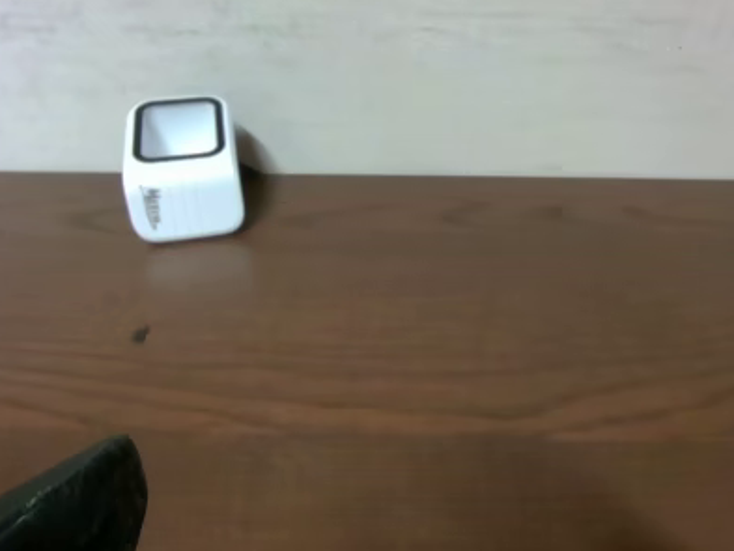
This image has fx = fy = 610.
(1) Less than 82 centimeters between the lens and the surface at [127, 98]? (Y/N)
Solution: Y
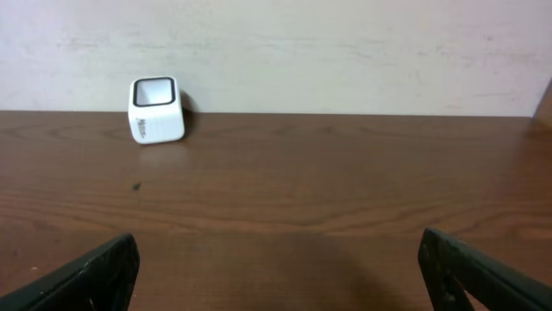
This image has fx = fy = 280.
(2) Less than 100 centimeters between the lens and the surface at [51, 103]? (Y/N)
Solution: Y
